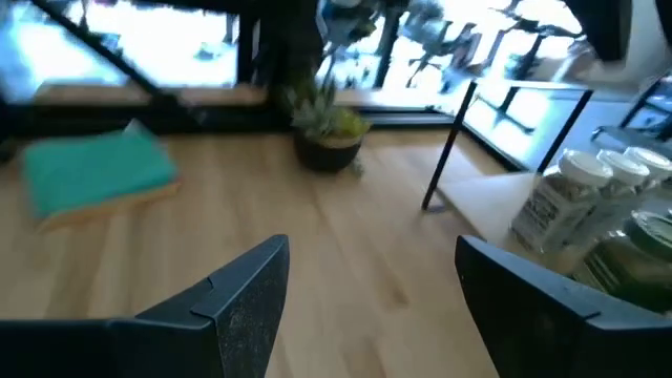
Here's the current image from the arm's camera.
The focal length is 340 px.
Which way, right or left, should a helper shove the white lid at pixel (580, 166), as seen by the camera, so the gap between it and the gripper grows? right
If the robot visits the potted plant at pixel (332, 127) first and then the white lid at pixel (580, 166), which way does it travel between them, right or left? right
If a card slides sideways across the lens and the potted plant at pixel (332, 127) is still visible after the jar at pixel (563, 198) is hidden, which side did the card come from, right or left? right
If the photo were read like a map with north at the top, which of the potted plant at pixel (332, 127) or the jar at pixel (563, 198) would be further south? the jar
